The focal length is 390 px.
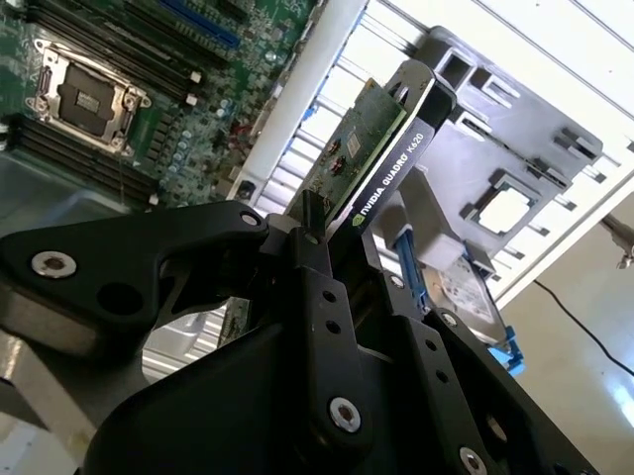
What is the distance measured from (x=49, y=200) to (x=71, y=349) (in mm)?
383

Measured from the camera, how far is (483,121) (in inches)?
14.80

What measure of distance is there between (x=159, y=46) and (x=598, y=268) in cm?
185.6

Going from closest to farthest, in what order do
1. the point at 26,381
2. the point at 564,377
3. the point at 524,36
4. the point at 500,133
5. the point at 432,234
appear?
the point at 26,381
the point at 432,234
the point at 524,36
the point at 500,133
the point at 564,377

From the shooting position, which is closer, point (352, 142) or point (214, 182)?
point (352, 142)

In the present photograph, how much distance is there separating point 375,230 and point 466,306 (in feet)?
0.447

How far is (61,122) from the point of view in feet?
1.212

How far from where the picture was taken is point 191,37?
0.330 meters

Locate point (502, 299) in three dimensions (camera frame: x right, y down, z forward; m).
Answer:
(0.245, 0.082, 0.511)

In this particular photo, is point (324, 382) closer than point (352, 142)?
Yes

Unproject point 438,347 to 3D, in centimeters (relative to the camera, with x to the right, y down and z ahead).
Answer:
(2.9, 2.6, 9.2)

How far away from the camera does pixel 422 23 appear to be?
0.342m

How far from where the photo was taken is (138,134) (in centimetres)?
37.5

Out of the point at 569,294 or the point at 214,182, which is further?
the point at 569,294

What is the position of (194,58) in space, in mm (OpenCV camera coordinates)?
(-105, -155, 339)

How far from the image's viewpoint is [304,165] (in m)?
0.416

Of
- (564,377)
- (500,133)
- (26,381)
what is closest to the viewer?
(26,381)

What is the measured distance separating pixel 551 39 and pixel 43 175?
50.2 centimetres

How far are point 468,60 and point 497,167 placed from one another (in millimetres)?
130

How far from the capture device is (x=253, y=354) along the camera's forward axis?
75 millimetres

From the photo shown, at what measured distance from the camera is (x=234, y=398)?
0.065 m

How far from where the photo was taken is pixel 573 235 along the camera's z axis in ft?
1.499

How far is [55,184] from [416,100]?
400 mm
